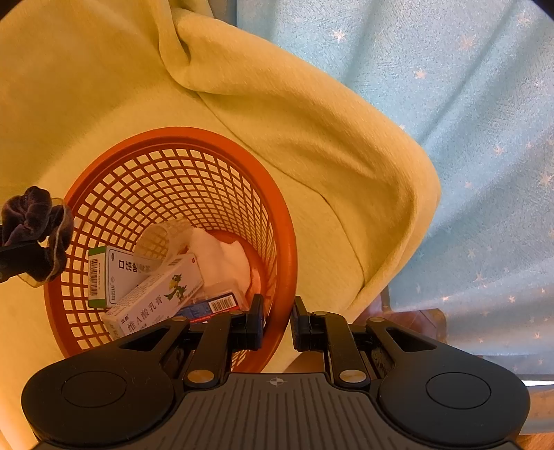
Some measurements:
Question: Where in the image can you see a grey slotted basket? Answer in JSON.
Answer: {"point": null}

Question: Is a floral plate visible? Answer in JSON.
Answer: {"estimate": false}

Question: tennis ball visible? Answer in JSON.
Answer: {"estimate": false}

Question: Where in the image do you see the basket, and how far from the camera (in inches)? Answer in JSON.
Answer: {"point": [173, 133], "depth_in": 6.1}

